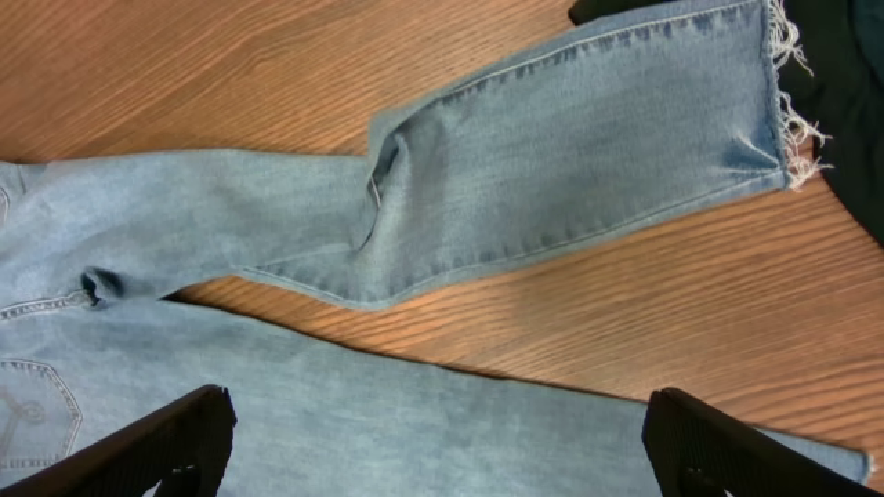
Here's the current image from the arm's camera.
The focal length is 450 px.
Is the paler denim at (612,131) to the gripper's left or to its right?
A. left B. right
B
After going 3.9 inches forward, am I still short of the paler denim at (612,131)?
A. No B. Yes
B
